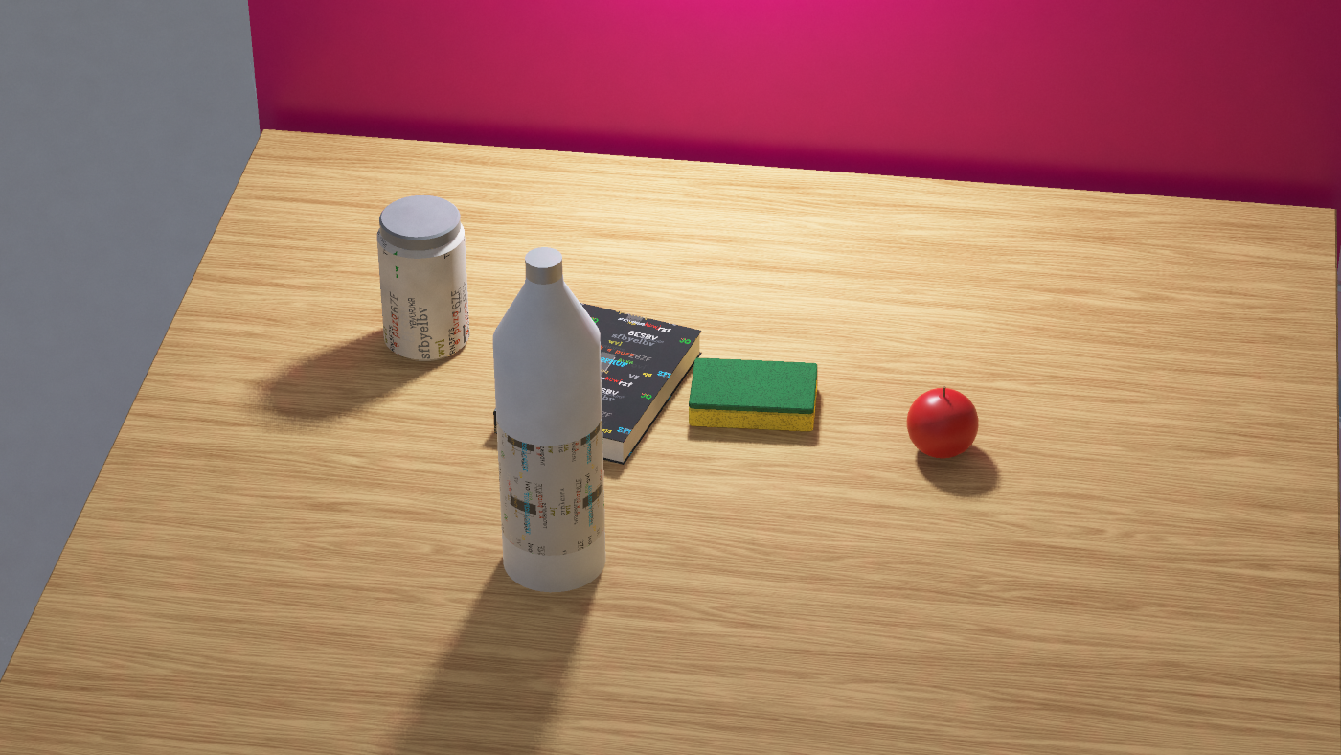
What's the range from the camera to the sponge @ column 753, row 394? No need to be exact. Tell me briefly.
Somewhere near 3.1 metres.
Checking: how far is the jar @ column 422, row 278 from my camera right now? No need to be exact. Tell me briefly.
3.1 metres or so.
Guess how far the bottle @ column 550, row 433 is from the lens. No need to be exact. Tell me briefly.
Roughly 2.8 metres from the viewpoint.
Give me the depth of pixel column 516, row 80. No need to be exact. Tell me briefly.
About 3.4 metres.
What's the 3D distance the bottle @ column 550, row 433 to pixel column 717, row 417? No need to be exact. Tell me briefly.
roughly 0.3 metres
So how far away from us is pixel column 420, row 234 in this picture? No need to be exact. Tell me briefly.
Estimated at 3.1 metres.
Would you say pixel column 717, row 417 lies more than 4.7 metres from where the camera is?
No.
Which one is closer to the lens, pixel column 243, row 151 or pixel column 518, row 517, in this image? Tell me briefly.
Looks like pixel column 518, row 517.
